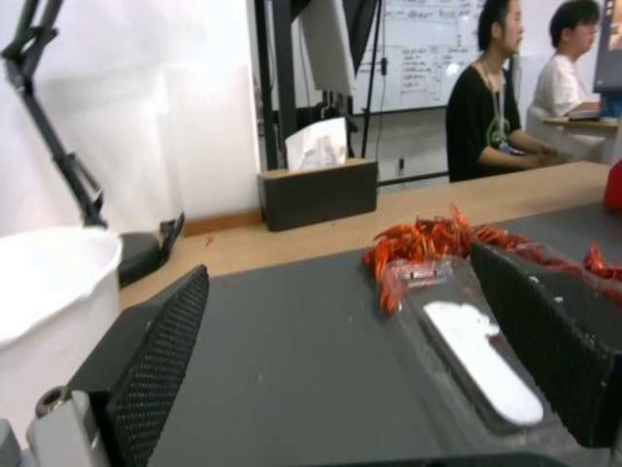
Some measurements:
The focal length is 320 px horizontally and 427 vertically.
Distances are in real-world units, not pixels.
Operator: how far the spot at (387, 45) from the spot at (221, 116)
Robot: roughly 221.0 centimetres
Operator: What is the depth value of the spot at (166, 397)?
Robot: roughly 8.9 centimetres
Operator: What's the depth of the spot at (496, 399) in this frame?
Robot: roughly 22.0 centimetres
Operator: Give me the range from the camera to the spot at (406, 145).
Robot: roughly 288.6 centimetres
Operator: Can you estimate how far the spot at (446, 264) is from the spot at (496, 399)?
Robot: roughly 15.9 centimetres
